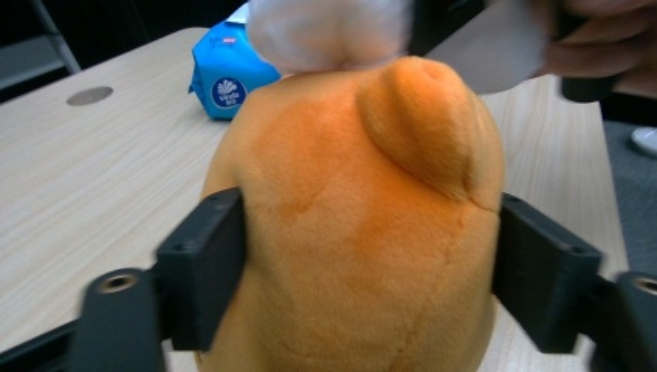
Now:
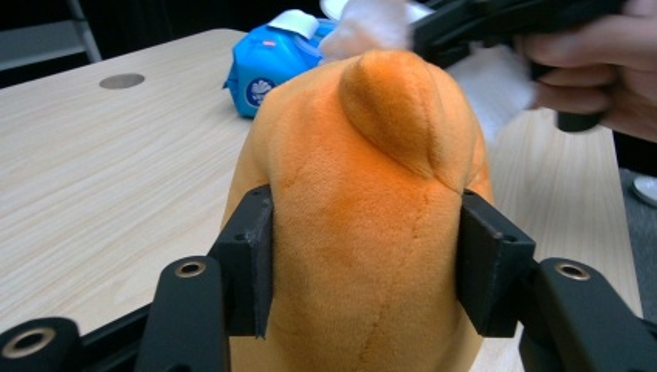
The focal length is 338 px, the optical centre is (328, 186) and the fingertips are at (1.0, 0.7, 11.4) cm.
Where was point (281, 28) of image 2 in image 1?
[239, 22]
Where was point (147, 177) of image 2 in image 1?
[119, 194]
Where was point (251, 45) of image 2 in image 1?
[211, 44]
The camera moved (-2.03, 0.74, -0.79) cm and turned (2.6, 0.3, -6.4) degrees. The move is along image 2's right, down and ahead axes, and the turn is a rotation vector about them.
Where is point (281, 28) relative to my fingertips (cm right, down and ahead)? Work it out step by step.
In image 1: (239, 22)
Lens distortion: small
Without the rotation = (239, 22) rotated by (-2.6, -0.3, 6.4) degrees = (257, 32)
Parallax in x = 257 − 281 = -24 px
Pixels from centre = 257 − 328 = -71 px
Depth = (focal length × move right − pixels from centre × move ahead) ÷ parallax = (338 × (-2.03) − (-71) × (-0.79)) ÷ (-24) = (-686.14 − 56.09) ÷ (-24) = -742.23 ÷ (-24) = 30.9 cm
Right of the camera = (x − centre x) × depth ÷ focal length = (281 − 328) × 30.9 ÷ 338 = -4.3 cm
Down from the camera = (y − centre y) × depth ÷ focal length = (28 − 186) × 30.9 ÷ 338 = -14.4 cm
Offset = (right, down, depth) − fingertips = (-4.3, -14.4, 30.9) − (1.0, 0.7, 11.4) = (-5.3, -15.1, 19.5) cm
Between the fingers? no
